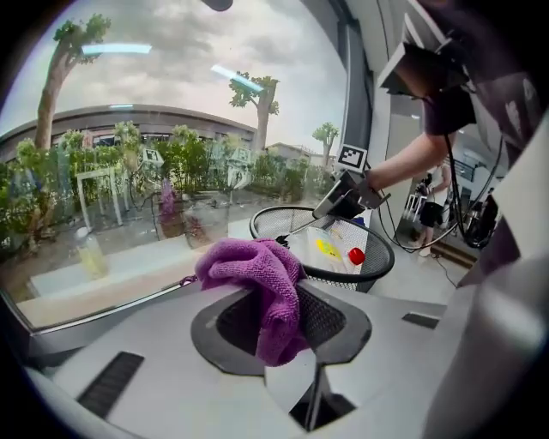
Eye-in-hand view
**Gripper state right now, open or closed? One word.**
Closed

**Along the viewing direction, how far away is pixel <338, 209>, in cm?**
28.4

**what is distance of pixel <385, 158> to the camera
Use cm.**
118.8

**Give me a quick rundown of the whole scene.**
A wide-angle wrist view shows a gripper holding a purple cloth in front of a large window, with trees, bushes and a low building outside. Beyond the cloth is a black-rimmed round container with a red item and a yellow item in it. On the right, someone's arm reaches in with another device, and a person stands further back.

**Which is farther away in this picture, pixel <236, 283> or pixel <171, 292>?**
pixel <171, 292>

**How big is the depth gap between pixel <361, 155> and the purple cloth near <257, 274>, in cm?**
15.3

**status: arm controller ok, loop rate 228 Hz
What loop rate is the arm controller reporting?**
228 Hz

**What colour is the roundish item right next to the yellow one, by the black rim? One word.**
Red

